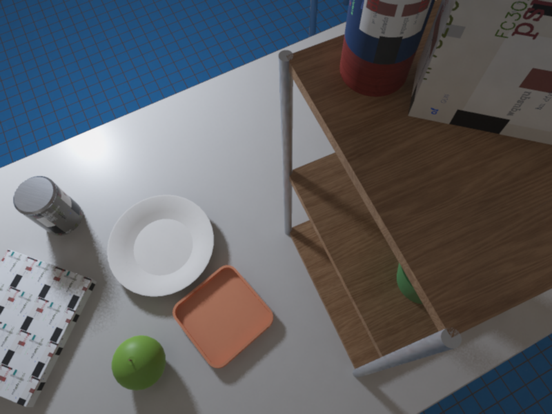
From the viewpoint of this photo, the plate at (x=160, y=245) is 32 in away.
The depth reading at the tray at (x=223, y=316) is 30 in.
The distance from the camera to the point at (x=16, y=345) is 29 in.
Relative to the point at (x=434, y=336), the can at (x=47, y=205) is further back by 17 in.
